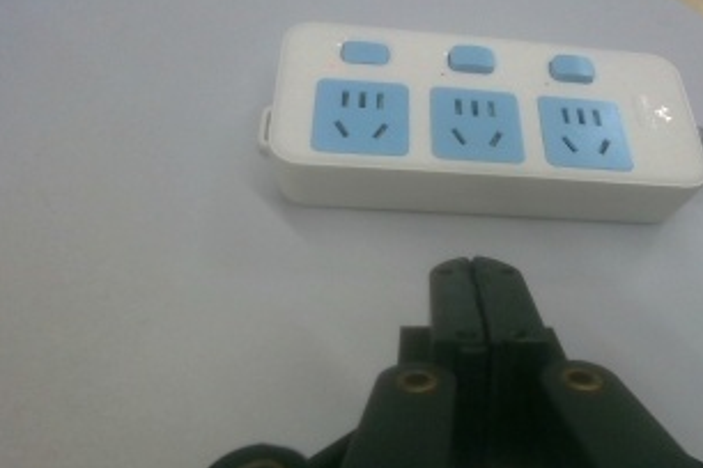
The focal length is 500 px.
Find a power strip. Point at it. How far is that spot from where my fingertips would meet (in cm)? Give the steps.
Where the fingertips would meet: pixel (466, 294), depth ≈ 11.2 cm
Power strip: pixel (421, 122), depth ≈ 18.4 cm
Ahead = object depth - fingertip depth = 18.4 - 11.2 = 7.2 cm
Right of the fingertips ≈ -1.1 cm
Down from the fingertips ≈ -5.9 cm
Total distance = √(ahead² + right² + down²) = √(7.2² + (-1.1)² + (-5.9)²) = 9.4 cm
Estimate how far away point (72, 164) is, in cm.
19.1
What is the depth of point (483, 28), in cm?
25.5
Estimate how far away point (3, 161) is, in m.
0.19
